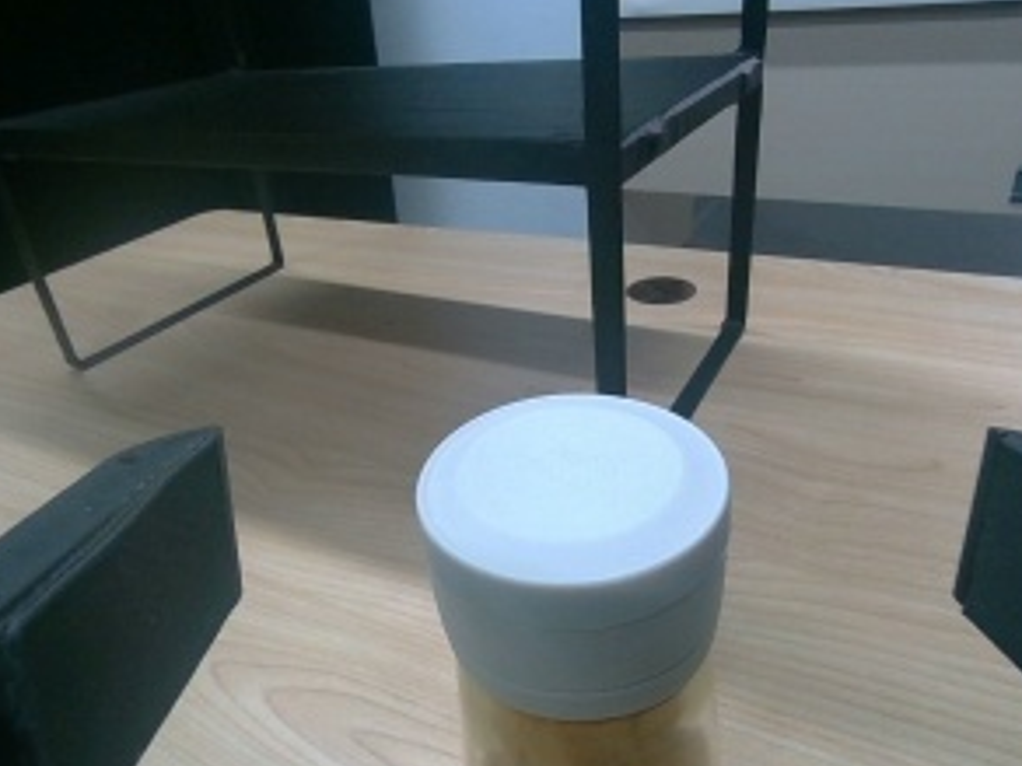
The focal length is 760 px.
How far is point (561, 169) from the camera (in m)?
0.353
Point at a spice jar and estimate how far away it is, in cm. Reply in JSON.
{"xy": [572, 498], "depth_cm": 13.6}
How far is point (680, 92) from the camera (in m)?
0.410
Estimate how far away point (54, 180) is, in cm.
107.1
